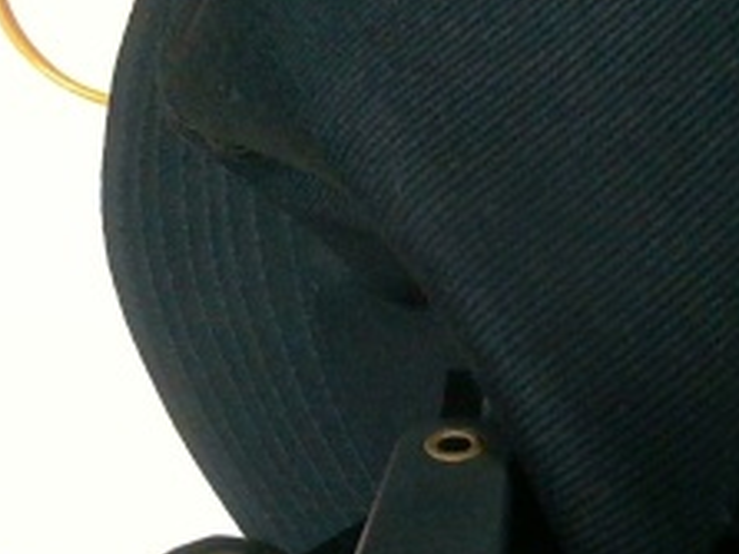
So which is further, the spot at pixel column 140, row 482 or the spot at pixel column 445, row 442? The spot at pixel column 140, row 482.
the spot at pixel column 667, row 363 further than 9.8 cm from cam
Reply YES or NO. NO.
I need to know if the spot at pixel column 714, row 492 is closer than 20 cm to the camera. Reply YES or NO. YES.
